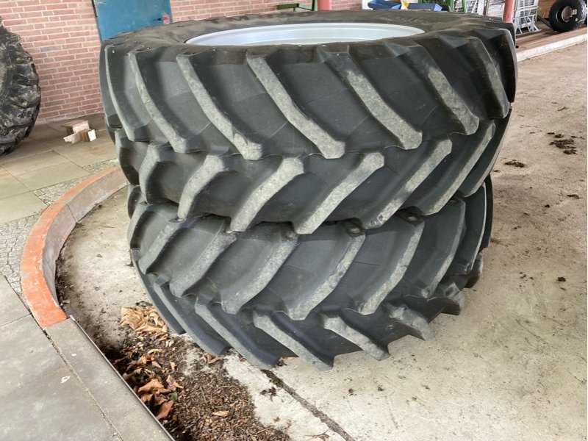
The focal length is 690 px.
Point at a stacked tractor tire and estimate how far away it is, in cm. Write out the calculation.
Position in the image: (309, 176)
Opposite edges: (130, 202), (497, 149)
Span in the image = √((497 − 130)² + (202 − 149)²) = 371 px
Physical span ≈ 150.0 cm
Depth = focal length × physical span ÷ span in the image = 690 × 150.0 ÷ 371 = 279.0 cm
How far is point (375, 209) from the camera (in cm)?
277.1
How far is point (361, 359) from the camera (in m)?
3.37
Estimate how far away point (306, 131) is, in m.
2.55
